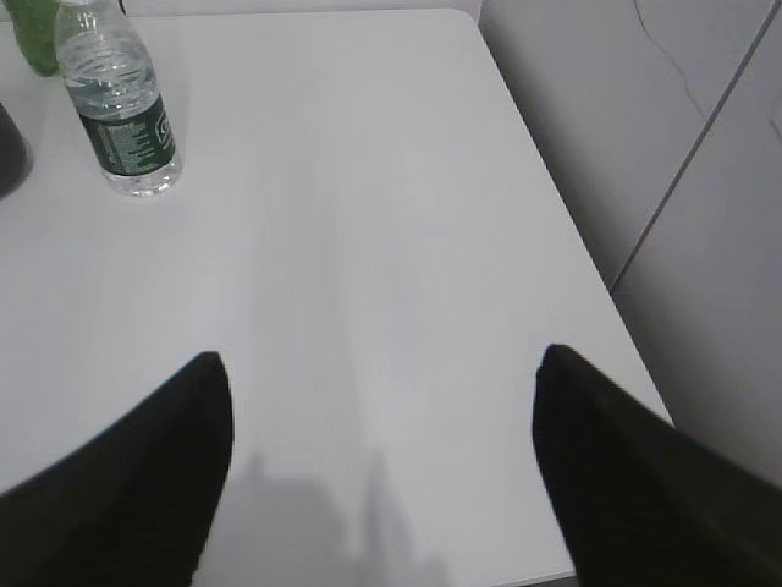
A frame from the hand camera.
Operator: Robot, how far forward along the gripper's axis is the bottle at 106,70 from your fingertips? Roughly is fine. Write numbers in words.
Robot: Twelve inches.
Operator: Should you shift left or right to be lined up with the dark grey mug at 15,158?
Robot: Left.
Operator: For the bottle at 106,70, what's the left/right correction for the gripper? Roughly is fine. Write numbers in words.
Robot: Left: seven inches.
